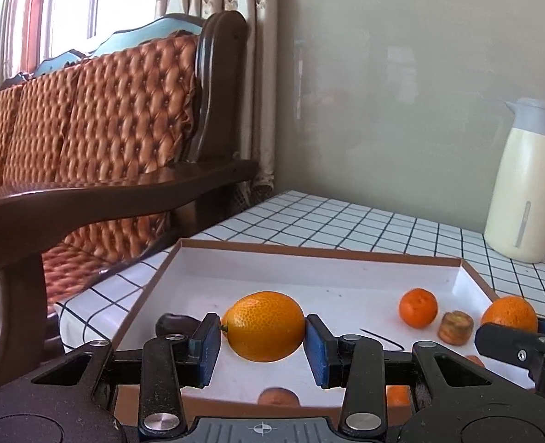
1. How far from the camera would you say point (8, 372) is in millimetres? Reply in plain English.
I'd estimate 313 millimeters.
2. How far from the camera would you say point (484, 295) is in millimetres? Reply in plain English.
I'd estimate 303 millimeters.
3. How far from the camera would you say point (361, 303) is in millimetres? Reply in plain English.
I'd estimate 344 millimeters.
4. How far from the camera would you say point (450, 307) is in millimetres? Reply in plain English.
I'd estimate 338 millimeters.
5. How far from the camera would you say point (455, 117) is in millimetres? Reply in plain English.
I'd estimate 589 millimeters.
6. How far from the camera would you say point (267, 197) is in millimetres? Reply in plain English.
I'd estimate 797 millimeters.
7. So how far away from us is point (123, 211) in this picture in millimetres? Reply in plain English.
Roughly 437 millimeters from the viewpoint.
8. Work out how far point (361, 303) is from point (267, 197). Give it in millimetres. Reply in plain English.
Roughly 487 millimeters.
